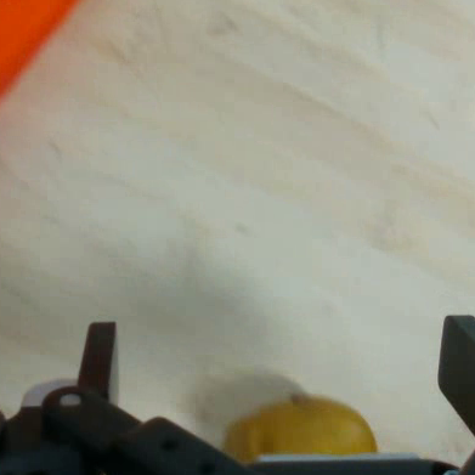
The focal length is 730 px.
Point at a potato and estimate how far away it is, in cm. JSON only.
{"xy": [299, 428], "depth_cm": 24.1}
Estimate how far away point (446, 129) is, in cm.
33.0
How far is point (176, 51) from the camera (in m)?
0.307
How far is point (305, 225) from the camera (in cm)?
30.8
